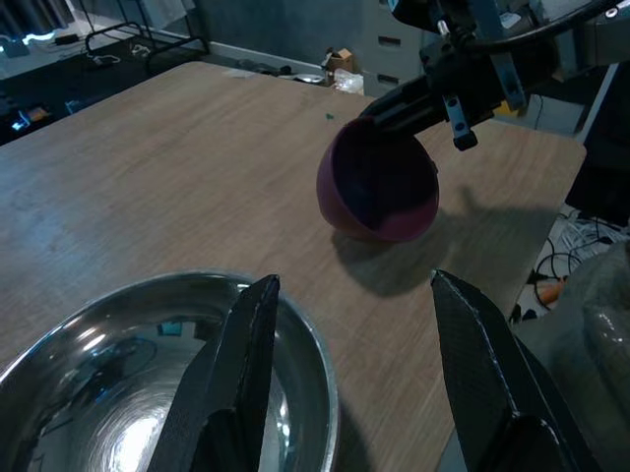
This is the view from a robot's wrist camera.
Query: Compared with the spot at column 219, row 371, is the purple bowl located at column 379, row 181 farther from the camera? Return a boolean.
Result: true
